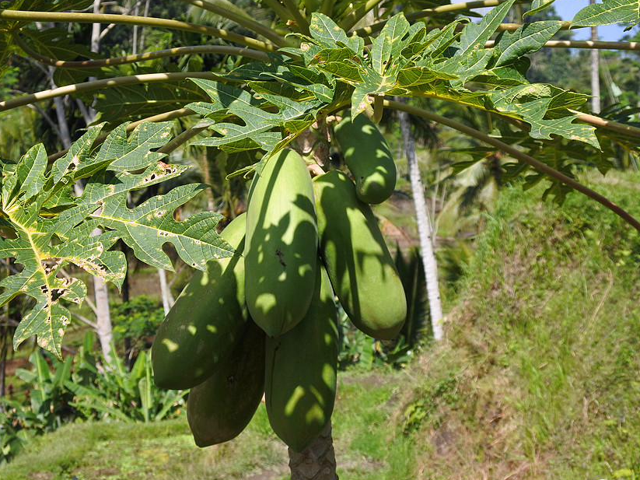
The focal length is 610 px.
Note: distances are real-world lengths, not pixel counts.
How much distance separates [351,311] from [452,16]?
1.37m

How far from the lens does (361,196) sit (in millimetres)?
1223

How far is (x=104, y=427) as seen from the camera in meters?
6.54

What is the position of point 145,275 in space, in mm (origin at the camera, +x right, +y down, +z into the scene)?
(-6253, 1248, 21673)

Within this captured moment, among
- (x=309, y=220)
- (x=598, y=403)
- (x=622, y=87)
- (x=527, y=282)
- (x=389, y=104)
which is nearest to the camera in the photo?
(x=309, y=220)

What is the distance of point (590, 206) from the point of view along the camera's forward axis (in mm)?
4972

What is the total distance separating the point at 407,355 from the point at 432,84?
899 cm

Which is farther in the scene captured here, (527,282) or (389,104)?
(527,282)

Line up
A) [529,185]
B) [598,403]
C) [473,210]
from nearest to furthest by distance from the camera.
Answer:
[529,185], [598,403], [473,210]

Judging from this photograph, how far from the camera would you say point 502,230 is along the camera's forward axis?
537 cm

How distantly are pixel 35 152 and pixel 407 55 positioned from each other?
78cm

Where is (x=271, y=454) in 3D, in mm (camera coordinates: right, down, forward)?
(-505, 2236, 6387)

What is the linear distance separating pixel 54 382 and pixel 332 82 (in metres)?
6.73

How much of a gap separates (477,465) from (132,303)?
1013cm

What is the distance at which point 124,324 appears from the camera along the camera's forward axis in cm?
1269

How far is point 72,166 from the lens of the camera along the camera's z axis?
1427 millimetres

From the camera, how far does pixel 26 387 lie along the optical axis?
14.9m

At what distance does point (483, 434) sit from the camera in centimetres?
464

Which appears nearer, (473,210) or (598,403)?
(598,403)

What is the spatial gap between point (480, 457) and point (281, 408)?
3.84 m

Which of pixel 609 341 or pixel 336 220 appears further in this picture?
pixel 609 341

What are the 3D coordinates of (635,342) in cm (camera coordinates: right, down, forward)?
(216, 70, 426)

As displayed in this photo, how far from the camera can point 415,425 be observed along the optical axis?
17.6 feet
